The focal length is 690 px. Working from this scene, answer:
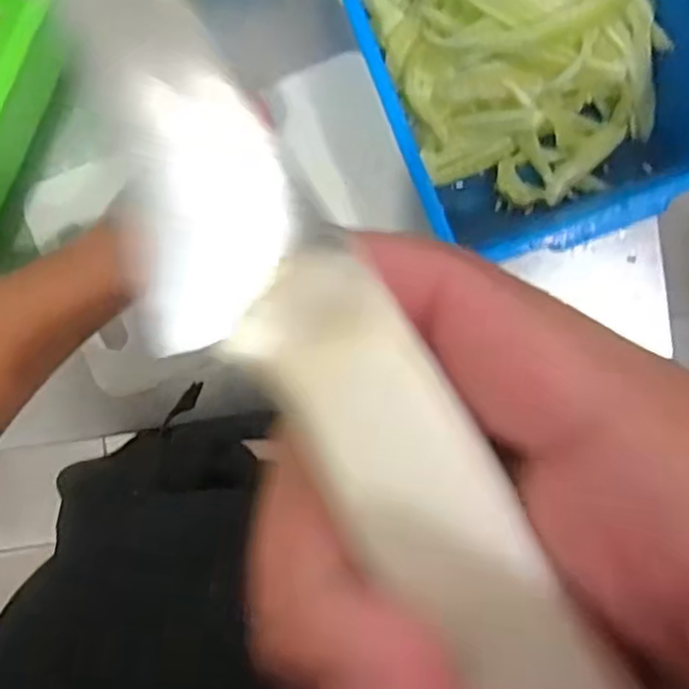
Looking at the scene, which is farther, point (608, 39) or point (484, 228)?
point (484, 228)

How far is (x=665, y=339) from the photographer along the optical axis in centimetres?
60.9

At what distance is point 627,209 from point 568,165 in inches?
3.53

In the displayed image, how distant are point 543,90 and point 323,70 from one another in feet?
0.582

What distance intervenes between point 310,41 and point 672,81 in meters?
0.299

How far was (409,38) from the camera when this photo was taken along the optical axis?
0.546 metres

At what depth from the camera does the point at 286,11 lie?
0.583 meters

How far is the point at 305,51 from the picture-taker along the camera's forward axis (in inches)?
23.76

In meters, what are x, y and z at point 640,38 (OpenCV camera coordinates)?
(0.222, -0.232, 0.517)

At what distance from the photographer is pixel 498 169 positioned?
57.4 cm

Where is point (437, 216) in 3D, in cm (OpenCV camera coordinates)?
(6.6, -9.3, 49.1)

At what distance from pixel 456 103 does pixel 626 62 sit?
0.127m

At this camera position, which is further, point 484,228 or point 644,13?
point 484,228

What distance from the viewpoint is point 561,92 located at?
20.95 inches

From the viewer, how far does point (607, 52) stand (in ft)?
1.672

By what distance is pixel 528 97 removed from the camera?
52.3cm

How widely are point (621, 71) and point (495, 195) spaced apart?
0.427ft

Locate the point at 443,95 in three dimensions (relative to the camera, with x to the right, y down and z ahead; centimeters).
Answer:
(7.7, -19.7, 53.6)

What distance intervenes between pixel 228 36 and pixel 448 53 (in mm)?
202

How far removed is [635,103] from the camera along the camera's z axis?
1.827 feet
